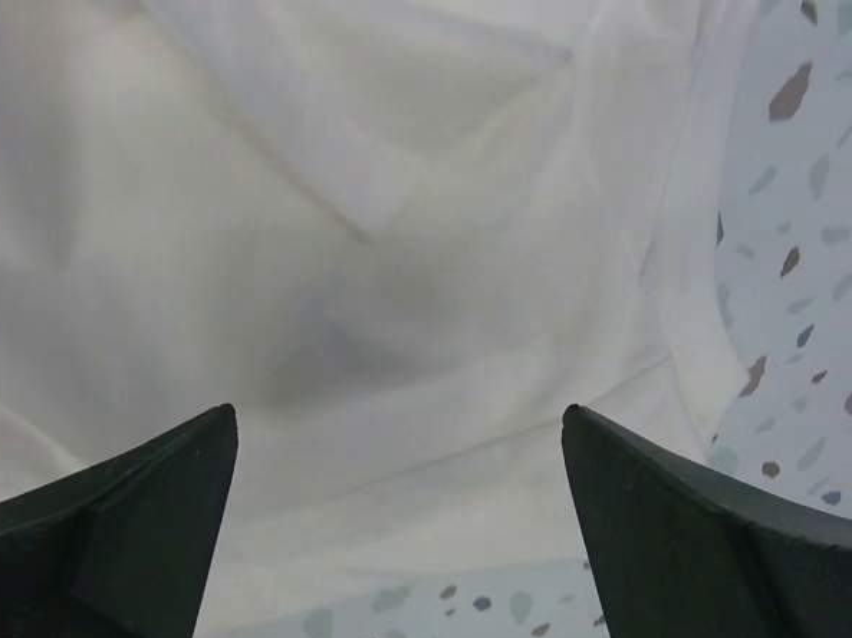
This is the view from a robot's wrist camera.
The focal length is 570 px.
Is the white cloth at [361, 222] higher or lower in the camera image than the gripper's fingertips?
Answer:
higher
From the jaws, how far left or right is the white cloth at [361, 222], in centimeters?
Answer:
1.2 cm left
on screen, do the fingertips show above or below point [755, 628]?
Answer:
above
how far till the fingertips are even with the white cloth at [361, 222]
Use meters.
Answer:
0.068 m
